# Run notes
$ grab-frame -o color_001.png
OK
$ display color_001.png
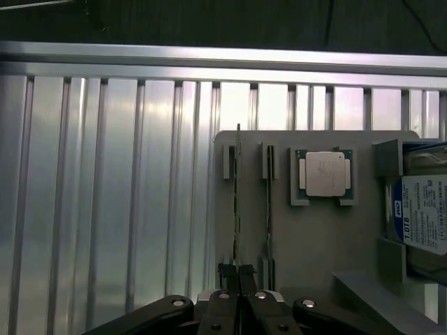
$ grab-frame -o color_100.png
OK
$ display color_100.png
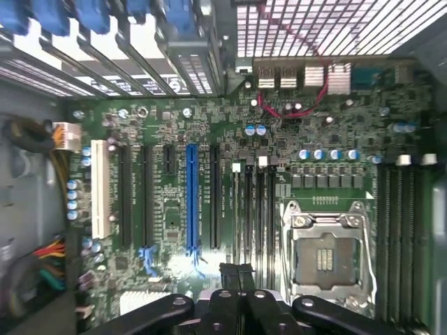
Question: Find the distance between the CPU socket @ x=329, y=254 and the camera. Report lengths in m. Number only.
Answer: 0.238

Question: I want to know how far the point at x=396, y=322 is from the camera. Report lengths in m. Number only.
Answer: 0.233

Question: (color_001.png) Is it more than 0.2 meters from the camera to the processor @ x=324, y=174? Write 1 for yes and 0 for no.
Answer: 1

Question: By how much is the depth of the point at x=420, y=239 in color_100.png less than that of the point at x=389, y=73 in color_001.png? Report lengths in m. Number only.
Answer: 0.059

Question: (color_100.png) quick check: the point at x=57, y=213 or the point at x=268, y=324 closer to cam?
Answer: point at x=268, y=324

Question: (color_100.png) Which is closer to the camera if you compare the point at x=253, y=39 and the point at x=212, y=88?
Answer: point at x=253, y=39

